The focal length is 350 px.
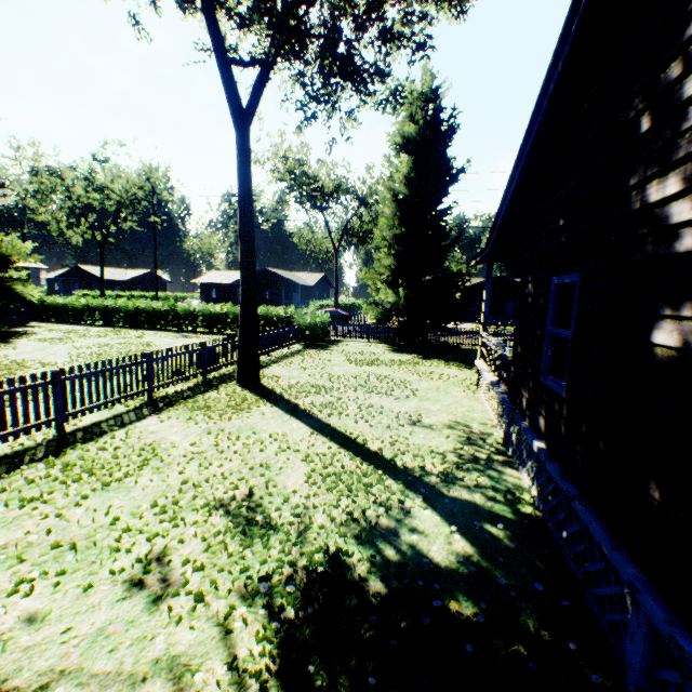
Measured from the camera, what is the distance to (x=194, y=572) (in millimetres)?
3916

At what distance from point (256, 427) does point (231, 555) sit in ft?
13.5

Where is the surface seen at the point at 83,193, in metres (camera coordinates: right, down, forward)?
(-33.53, -19.57, 44.25)

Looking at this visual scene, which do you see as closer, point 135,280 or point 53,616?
point 53,616

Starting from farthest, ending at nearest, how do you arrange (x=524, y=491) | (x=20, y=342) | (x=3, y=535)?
(x=20, y=342)
(x=524, y=491)
(x=3, y=535)

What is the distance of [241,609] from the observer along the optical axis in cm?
343

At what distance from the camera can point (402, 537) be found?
181 inches

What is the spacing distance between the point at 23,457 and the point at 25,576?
3.40m

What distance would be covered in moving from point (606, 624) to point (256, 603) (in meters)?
3.46

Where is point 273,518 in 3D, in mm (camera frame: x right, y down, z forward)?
(-1023, 2416, 4848)

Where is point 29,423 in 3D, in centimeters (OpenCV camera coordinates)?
(-632, 154, 691)

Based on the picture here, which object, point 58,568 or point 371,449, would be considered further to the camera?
point 371,449

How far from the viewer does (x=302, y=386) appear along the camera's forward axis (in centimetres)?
1189

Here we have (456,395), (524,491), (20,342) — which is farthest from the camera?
(20,342)

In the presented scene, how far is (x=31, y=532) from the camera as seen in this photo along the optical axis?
14.6 ft

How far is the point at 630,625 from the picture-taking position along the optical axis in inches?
112

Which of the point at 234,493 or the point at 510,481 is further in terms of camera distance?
the point at 510,481

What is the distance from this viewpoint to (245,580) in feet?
12.6

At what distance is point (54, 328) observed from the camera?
997 inches

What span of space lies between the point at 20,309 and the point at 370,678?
37.8 metres

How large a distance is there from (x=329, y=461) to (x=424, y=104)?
22483 mm

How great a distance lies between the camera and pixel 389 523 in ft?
16.0

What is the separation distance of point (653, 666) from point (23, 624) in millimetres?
5452
